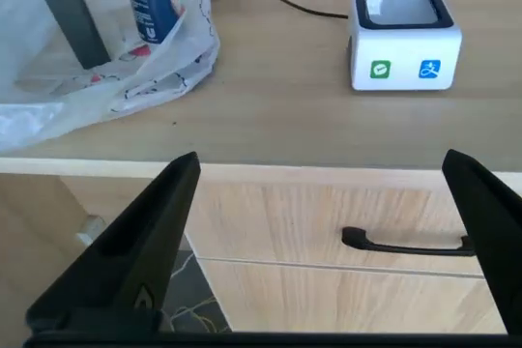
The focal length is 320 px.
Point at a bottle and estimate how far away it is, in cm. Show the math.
Position in the image: (157, 14)
Endpoints: (136, 21), (176, 21)
Size in the image = 176 - 136 = 40 px
True size: about 3.9 cm
Distance from the camera = focal length * true size / size in the image = 320 * 3.9 / 40 = 31.2 cm
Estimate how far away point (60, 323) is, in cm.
5.7
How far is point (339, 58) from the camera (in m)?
0.32
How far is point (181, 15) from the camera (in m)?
0.31
